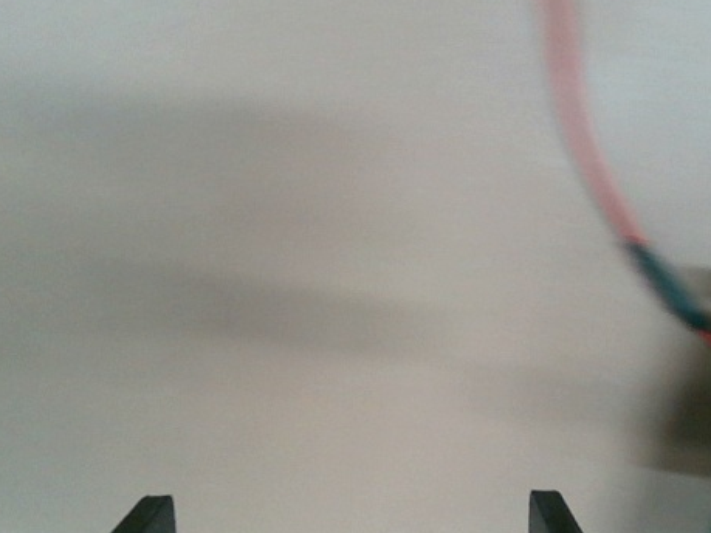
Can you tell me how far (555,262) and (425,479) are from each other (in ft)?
0.468

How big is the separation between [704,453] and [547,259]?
0.144 metres

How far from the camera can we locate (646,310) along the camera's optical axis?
0.290m

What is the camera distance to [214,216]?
0.978ft

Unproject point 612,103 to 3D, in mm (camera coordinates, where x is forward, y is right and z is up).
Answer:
(263, 116, 73)

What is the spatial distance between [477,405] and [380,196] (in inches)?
4.87

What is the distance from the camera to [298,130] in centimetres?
28.2

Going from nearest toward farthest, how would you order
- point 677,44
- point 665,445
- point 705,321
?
1. point 677,44
2. point 705,321
3. point 665,445

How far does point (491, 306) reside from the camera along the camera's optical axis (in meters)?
0.298

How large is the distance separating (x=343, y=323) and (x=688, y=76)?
0.648 ft

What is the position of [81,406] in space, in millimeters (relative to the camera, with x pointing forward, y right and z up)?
(340, -152, -78)

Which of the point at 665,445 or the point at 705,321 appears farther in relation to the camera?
the point at 665,445

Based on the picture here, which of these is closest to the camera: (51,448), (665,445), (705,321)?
(705,321)

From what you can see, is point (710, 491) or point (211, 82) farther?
point (710, 491)

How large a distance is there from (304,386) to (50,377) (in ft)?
0.458

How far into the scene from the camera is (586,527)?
333 mm

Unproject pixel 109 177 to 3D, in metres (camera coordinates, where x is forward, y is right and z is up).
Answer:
(0.297, -0.118, 0.043)

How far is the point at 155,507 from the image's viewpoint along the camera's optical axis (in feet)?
0.466

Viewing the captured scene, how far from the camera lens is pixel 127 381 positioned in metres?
0.332

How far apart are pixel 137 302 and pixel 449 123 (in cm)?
18.2

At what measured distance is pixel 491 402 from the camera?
0.315 m

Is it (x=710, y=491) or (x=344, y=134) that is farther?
(x=710, y=491)

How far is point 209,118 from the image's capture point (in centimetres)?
28.4
